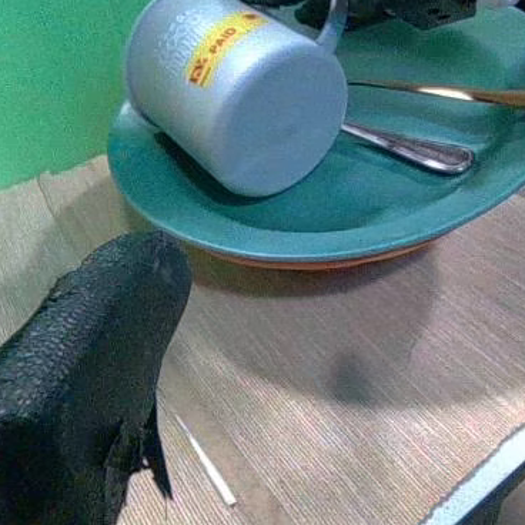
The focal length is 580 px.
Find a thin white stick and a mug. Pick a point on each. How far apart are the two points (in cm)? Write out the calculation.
Thin white stick: pixel (218, 481), depth ≈ 21.7 cm
Mug: pixel (244, 87), depth ≈ 22.8 cm
Difference in the image plane ≈ 15.0 cm
Depth difference = 22.8 - 21.7 = 1.1 cm
Straight-line distance = sqrt(difference in the image plane^2 + depth difference^2) = sqrt(15.0^2 + 1.1^2) = 15.0 cm
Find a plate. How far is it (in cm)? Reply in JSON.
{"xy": [487, 146], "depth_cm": 27.2}
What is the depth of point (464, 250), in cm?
30.5
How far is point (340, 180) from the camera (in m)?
0.283
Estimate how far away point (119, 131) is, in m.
0.293
